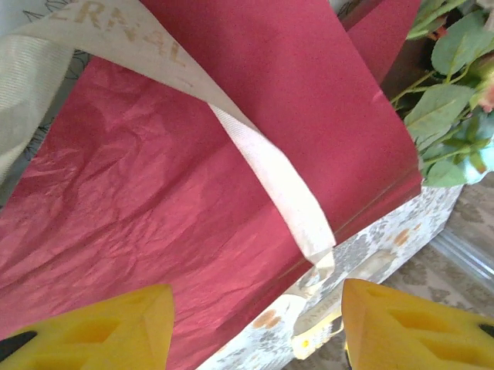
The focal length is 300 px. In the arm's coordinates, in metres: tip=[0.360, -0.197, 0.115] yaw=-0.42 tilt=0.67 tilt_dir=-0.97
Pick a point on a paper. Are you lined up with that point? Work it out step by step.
Paper: at (154, 201)
Going straight down, the gripper lands at: (158, 163)
Error right in the picture ≈ -0.008 m
Error up in the picture ≈ -0.020 m
Picture right, in the arm's axes = (cos(yaw), sin(yaw)) = (cos(-0.42), sin(-0.42)) = (0.913, -0.408)
Picture up, in the arm's axes = (-sin(yaw), cos(yaw)) = (0.408, 0.913)
Move = error right · picture right + error up · picture up = -0.008 · (0.913, -0.408) + (-0.020) · (0.408, 0.913) = (-0.015, -0.015) m
New position = tip + move = (0.360, -0.197) + (-0.015, -0.015) = (0.345, -0.212) m
Length of the move = √((-0.015)² + (-0.015)²) = 0.021 m
Lined up (within 0.02 m)? 0.021 ≥ 0.02, so no
